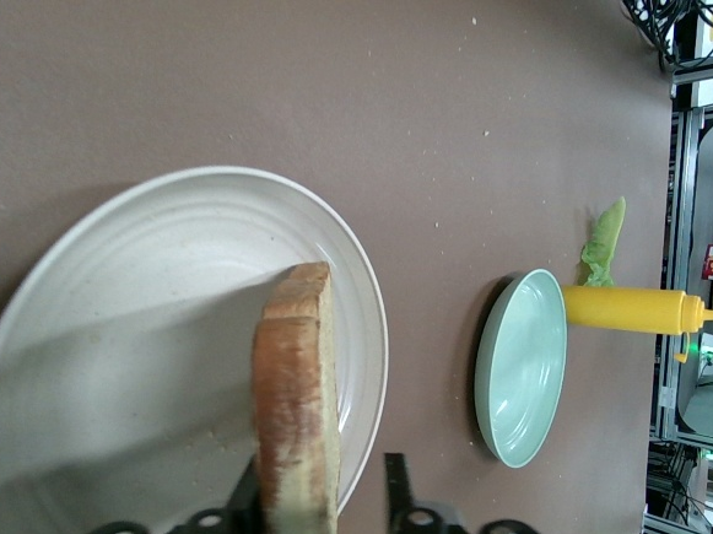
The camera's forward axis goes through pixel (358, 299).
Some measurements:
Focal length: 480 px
1. Suppose the fingertips of the gripper sit at the origin. Along the camera axes, x right, y down, z forward, where is the slice, in centimetres?
(-0.4, -4.8, -5.6)
